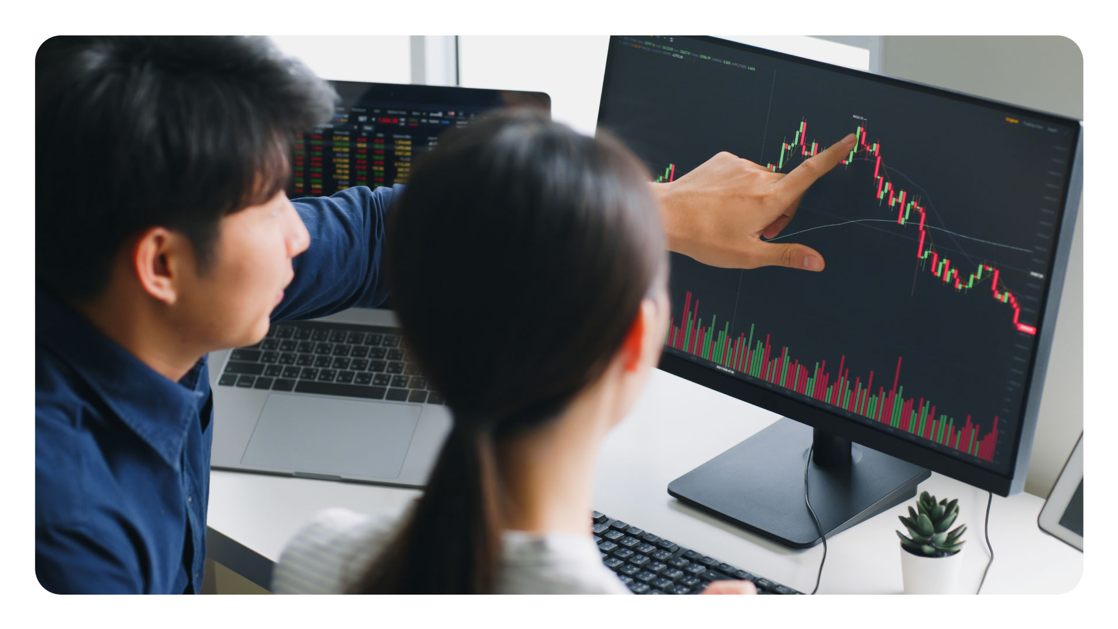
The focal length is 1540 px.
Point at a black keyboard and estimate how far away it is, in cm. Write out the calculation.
Pixel: (330, 361)
Opposite edges: (229, 355), (421, 373)
Span in the image = √((421 - 229)² + (373 - 355)²) = 193 px
Actual span ≈ 18.4 cm
Distance = focal length × actual span / span in the image = 1540 × 18.4 / 193 = 146.8 cm
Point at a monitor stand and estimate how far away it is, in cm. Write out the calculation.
Pixel: (779, 485)
Opposite edges: (668, 487), (929, 476)
Span in the image = √((929 - 668)² + (487 - 476)²) = 261 px
Actual span ≈ 22.1 cm
Distance = focal length × actual span / span in the image = 1540 × 22.1 / 261 = 130.4 cm
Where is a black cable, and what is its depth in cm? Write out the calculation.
Pixel: (815, 519)
Opposite edges: (813, 443), (817, 591)
Span in the image = √((817 - 813)² + (591 - 443)²) = 148 px
Actual span ≈ 11.9 cm
Distance = focal length × actual span / span in the image = 1540 × 11.9 / 148 = 123.8 cm
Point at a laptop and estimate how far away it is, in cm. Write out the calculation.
Pixel: (354, 349)
Opposite edges: (304, 477), (408, 87)
Span in the image = √((408 - 304)² + (477 - 87)²) = 404 px
Actual span ≈ 37.9 cm
Distance = focal length × actual span / span in the image = 1540 × 37.9 / 404 = 144.5 cm
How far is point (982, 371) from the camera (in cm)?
114.8
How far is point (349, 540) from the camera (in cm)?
100.8
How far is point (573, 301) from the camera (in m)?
0.901
